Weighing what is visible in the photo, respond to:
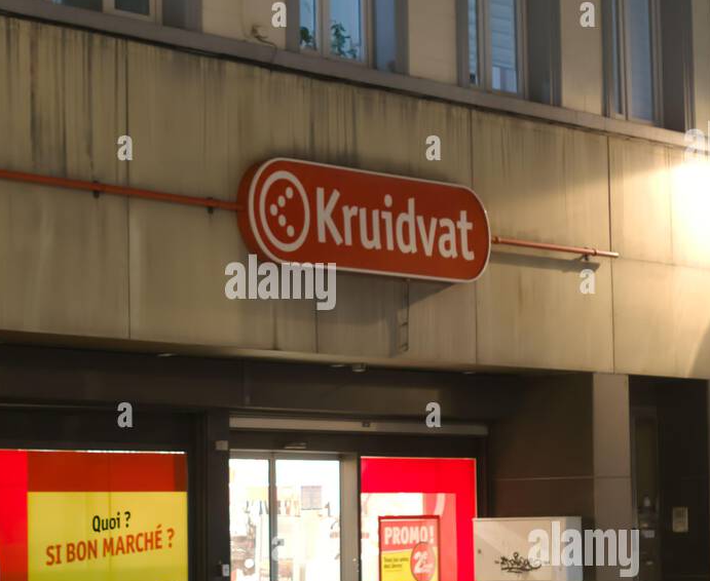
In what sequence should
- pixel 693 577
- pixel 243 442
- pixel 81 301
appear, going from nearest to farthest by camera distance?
pixel 81 301 → pixel 243 442 → pixel 693 577

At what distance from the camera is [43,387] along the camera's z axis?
1458 cm

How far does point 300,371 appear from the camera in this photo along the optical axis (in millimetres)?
16654

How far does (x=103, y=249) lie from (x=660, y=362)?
7.33 m

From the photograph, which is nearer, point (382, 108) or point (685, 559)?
point (382, 108)

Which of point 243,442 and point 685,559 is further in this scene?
point 685,559

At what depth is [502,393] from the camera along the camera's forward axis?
18.8 meters

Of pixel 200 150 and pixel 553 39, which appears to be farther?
pixel 553 39

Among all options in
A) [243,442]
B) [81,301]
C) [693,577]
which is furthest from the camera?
[693,577]

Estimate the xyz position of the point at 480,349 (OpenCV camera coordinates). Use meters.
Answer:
(1.16, 0.55, 17.32)

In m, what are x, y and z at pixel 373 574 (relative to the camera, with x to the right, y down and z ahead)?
(0.18, 2.73, 17.86)

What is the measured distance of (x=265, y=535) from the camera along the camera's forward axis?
16.9 meters

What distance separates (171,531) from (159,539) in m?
0.15

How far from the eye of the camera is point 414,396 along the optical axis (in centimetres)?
1772

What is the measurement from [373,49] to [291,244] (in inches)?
106

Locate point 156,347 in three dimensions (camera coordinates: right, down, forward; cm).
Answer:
(-159, 46, 1486)

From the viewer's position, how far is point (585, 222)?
61.1 ft

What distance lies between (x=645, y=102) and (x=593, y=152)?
1.77m

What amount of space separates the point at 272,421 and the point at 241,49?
3.42 m

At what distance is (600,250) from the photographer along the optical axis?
18719 mm

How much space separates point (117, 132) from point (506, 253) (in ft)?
15.2

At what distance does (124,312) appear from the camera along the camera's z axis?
14307mm

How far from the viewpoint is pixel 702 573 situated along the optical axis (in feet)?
65.2
